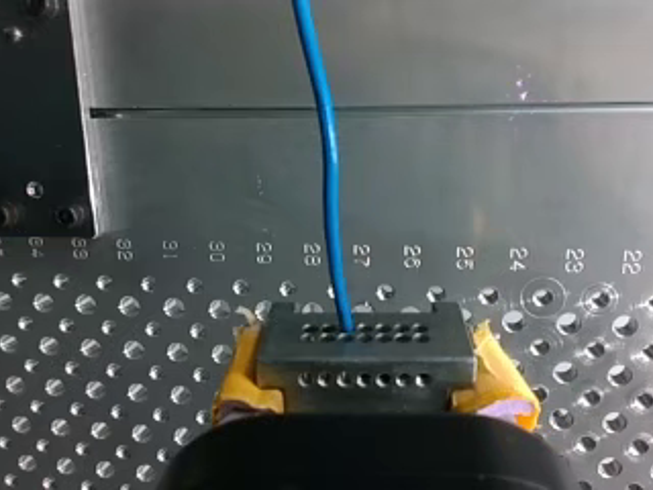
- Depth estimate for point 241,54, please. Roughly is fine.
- approx. 23 centimeters
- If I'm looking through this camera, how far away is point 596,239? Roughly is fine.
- approx. 22 centimeters
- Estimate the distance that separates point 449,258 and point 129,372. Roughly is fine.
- approx. 15 centimeters
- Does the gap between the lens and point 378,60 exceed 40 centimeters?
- no
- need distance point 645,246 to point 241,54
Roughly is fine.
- approx. 16 centimeters
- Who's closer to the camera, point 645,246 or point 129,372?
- point 645,246
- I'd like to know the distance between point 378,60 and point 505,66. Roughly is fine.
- approx. 4 centimeters
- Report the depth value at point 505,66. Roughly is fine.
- approx. 22 centimeters
